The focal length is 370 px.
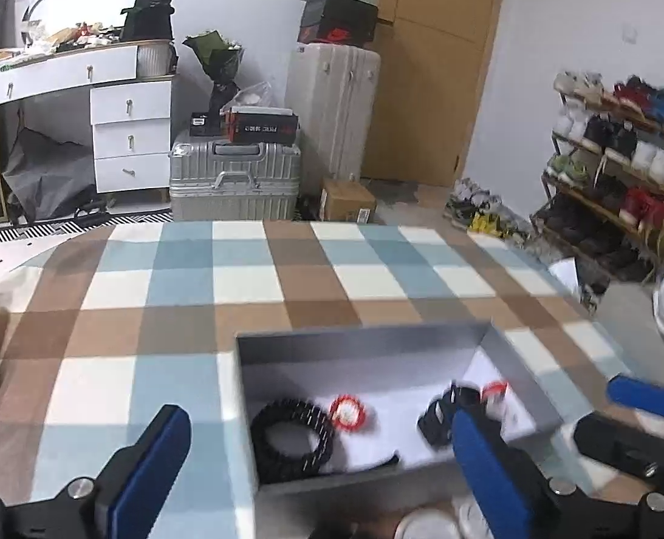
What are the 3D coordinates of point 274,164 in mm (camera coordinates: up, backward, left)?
(378, -1295, 203)

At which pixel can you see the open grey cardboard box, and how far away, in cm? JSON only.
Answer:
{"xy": [362, 351], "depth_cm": 23.1}

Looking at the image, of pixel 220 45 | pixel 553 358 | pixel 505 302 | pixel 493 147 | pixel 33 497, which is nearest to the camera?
pixel 33 497

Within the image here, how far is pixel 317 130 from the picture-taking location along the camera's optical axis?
4.828 ft

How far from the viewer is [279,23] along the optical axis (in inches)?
61.25

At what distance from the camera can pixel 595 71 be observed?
1302 mm

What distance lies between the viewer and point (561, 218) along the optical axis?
1464 millimetres

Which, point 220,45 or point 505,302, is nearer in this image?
point 505,302

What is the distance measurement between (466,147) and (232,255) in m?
2.301

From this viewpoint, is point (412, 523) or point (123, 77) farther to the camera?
point (123, 77)

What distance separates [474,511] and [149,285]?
0.327 m

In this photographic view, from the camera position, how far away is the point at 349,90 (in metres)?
1.412

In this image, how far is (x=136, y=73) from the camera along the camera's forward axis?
1147 millimetres

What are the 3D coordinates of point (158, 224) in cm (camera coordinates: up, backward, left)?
(6.1, -43.3, 21.7)

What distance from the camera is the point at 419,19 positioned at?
5.762 feet

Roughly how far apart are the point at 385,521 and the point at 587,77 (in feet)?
5.651

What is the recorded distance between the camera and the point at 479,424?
0.092 metres

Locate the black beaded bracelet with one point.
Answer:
(293, 440)

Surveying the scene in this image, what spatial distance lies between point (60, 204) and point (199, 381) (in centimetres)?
155.7
